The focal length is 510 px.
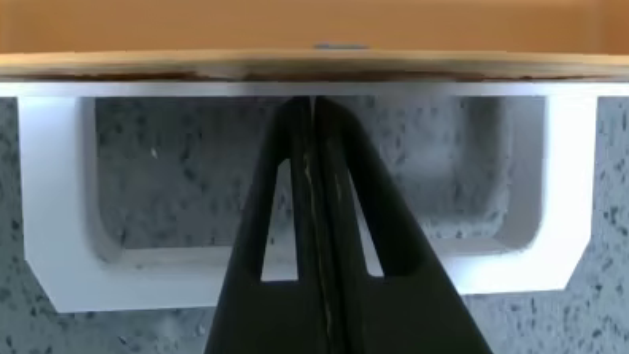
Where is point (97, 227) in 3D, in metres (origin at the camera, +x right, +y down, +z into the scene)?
(-0.057, 0.013, 0.131)

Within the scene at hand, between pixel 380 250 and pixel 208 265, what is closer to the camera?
pixel 380 250

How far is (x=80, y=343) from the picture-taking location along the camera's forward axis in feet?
0.53

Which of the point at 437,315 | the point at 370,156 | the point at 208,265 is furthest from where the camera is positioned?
the point at 208,265

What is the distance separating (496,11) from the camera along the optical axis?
15.1 cm

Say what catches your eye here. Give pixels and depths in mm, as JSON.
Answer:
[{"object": "white handle", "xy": [72, 270], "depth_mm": 127}]

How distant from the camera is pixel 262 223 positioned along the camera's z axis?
0.328ft

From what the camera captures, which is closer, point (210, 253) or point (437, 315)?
point (437, 315)

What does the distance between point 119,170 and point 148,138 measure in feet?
0.04

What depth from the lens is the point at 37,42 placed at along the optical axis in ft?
0.43

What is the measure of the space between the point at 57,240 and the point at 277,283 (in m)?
0.07

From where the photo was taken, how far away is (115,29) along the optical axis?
135 millimetres

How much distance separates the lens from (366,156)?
0.11 metres

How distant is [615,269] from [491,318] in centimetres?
4.9

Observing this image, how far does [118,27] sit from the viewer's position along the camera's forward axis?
0.442ft

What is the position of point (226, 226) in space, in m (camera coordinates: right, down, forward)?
(-0.029, 0.016, 0.166)

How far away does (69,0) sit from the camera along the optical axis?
0.13 metres

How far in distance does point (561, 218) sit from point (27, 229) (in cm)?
14.1
